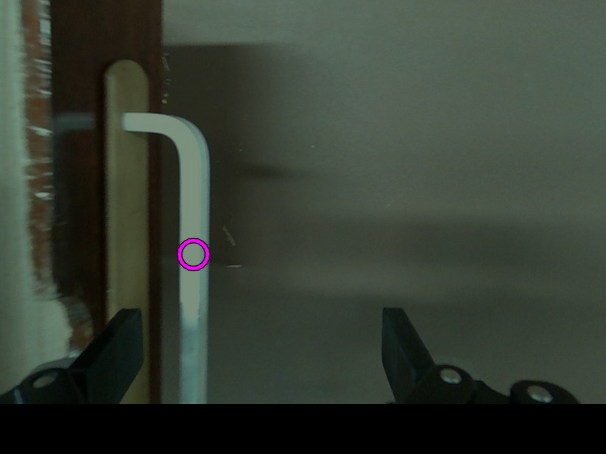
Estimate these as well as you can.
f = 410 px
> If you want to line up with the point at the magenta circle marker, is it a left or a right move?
left
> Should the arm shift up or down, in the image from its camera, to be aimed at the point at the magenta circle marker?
up
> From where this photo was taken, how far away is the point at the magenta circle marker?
5.9 inches
